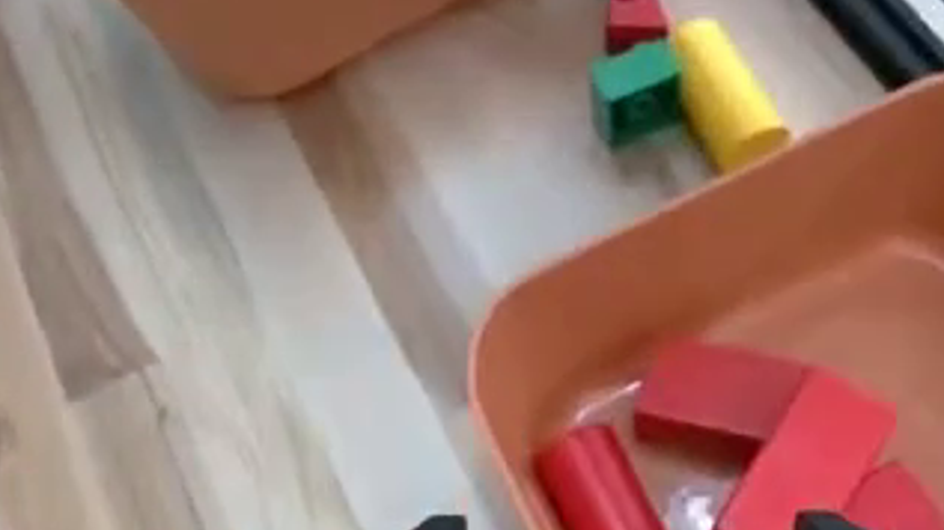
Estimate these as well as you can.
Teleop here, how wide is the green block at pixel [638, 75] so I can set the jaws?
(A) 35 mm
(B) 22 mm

A

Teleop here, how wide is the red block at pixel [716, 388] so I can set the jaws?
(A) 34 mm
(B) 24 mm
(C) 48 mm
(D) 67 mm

A

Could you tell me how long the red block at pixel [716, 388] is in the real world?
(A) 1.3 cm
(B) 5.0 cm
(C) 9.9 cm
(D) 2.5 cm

B

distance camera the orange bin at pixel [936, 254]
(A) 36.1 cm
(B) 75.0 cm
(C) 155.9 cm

A

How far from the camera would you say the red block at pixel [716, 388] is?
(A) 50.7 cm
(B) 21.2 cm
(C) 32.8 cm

C

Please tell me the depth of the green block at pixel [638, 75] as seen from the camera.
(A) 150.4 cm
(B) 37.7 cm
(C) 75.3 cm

B

